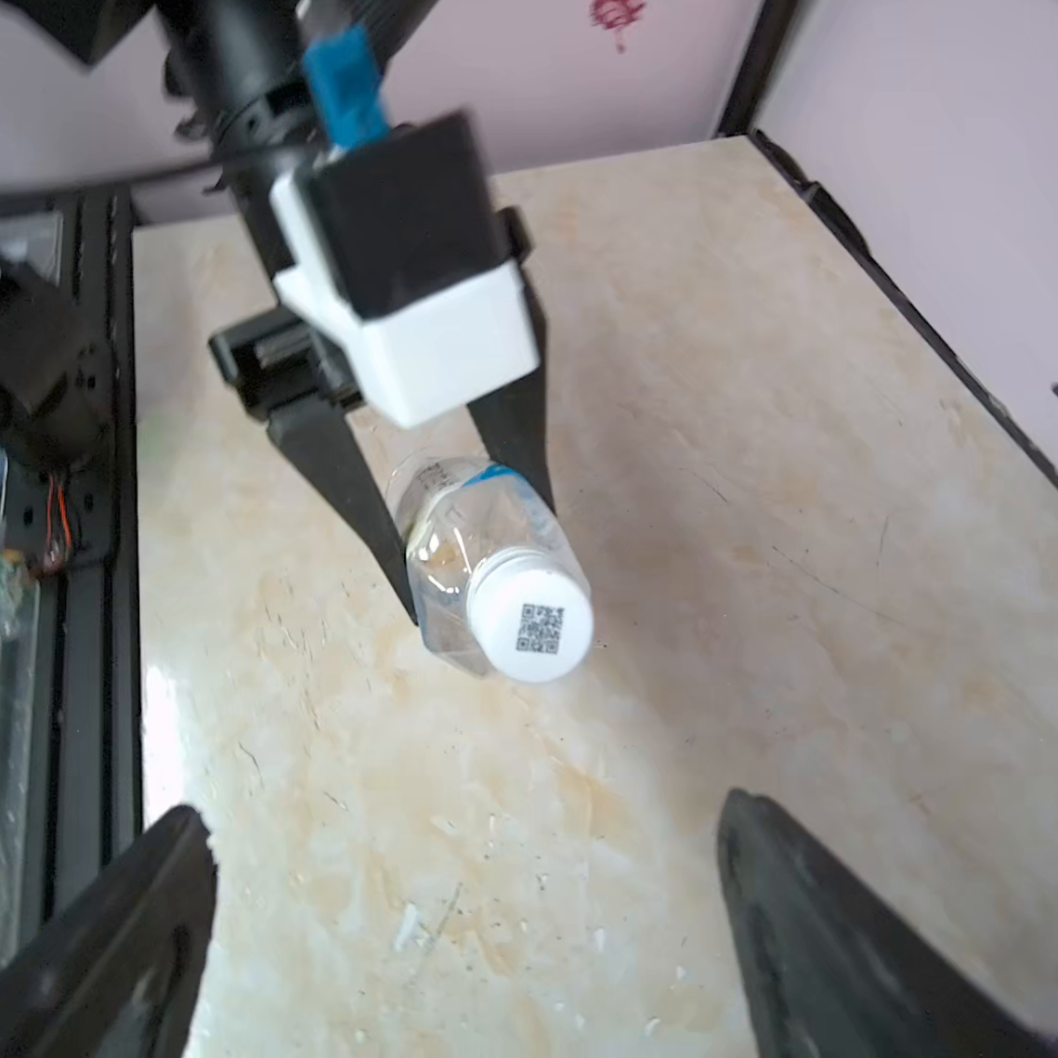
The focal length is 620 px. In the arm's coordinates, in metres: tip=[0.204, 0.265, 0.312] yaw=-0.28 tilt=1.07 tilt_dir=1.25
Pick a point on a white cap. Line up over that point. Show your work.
White cap: pixel (529, 614)
Where the gripper would land: (426, 911)
Error right in the picture ≈ 0.018 m
Error up in the picture ≈ 0.051 m
Picture right, in the arm's axes = (cos(yaw), sin(yaw)) = (cos(-0.28), sin(-0.28)) = (0.961, -0.276)
Picture up, in the arm's axes = (-sin(yaw), cos(yaw)) = (0.276, 0.961)
Move = error right * picture right + error up * picture up = 0.018 * (0.961, -0.276) + 0.051 * (0.276, 0.961) = (0.031, 0.044) m
New position = tip + move = (0.204, 0.265) + (0.031, 0.044) = (0.235, 0.309) m
Length of the move = sqrt(0.031^2 + 0.044^2) = 0.054 m
Lined up before the move (within 0.02 m)? 0.054 >= 0.02, so no
